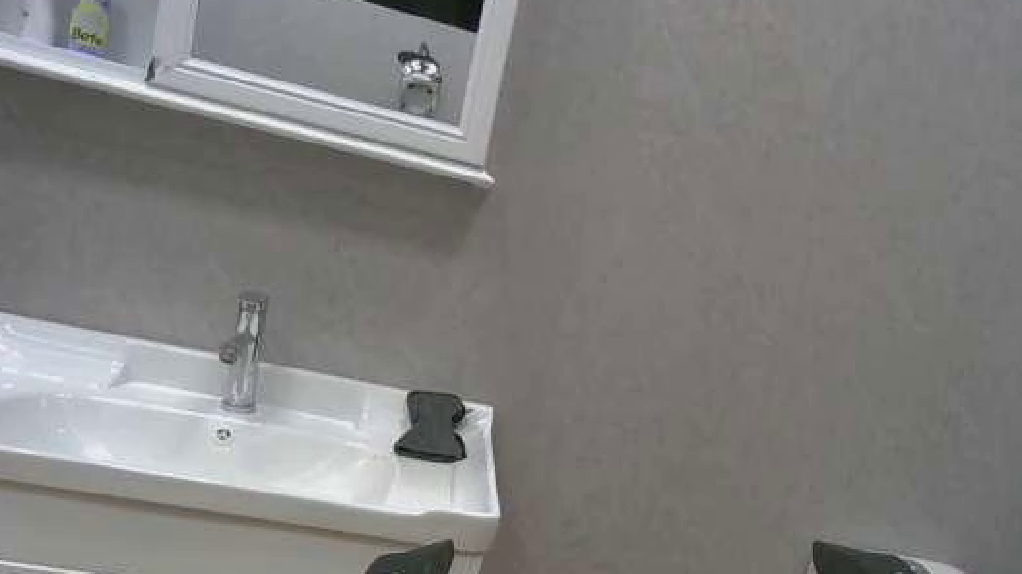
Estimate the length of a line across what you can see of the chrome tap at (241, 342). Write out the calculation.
Real span ≈ 18.8 cm
Edges: (234, 409), (247, 292)
Span in pixels = √((247 - 234)² + (409 - 292)²) = 118 px
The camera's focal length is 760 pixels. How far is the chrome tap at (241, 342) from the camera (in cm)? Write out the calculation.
Depth = focal length · real span / span in pixels = 760 · 18.8 / 118 = 121.1 cm
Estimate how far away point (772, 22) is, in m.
1.230
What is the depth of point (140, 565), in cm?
83.3
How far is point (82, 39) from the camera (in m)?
1.065
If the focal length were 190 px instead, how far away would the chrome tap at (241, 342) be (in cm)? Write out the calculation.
Depth = focal length · real span / span in pixels = 190 · 18.8 / 118 = 30.3 cm
